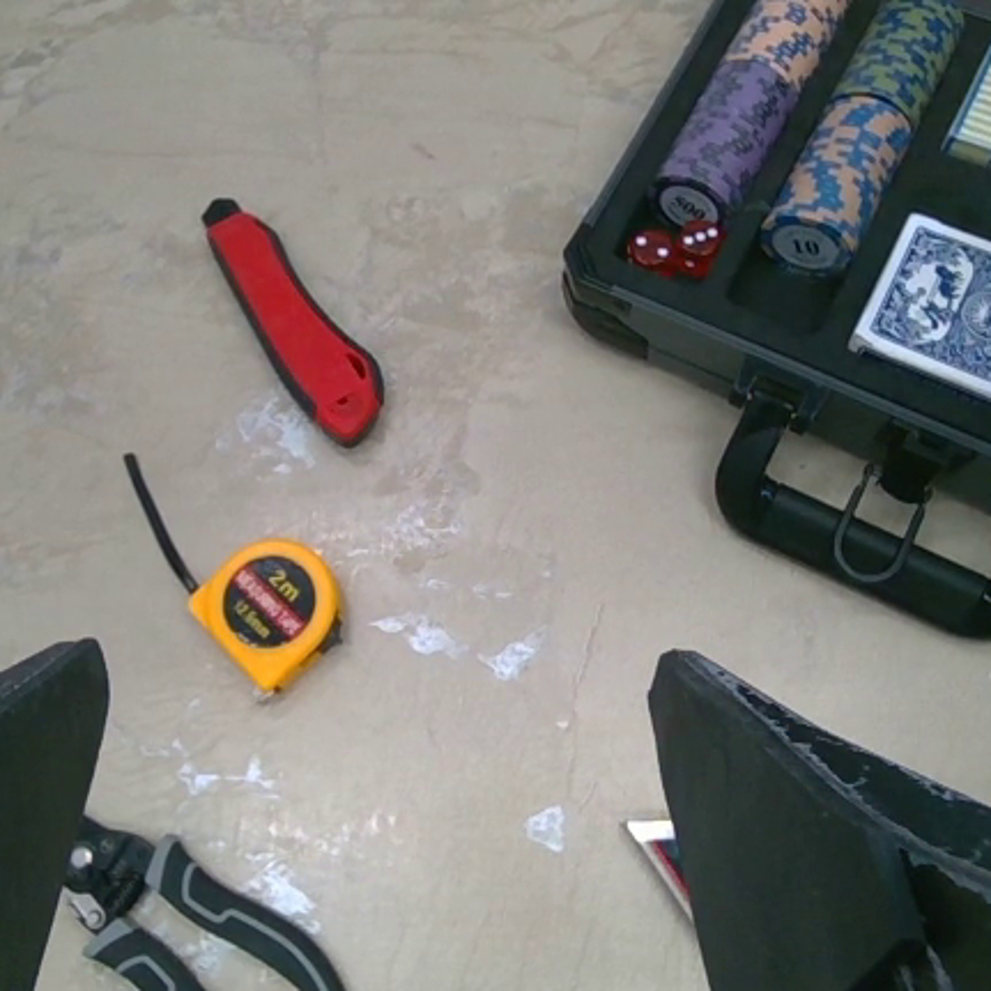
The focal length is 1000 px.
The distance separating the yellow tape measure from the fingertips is 28 centimeters.
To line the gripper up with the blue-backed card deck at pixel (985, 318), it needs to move 23 centimeters right.
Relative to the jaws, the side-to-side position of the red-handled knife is 4 centimeters left.
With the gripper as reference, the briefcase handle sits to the right.
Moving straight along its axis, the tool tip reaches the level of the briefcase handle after 17 centimeters.
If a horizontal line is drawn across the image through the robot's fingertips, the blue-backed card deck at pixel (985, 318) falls above it.
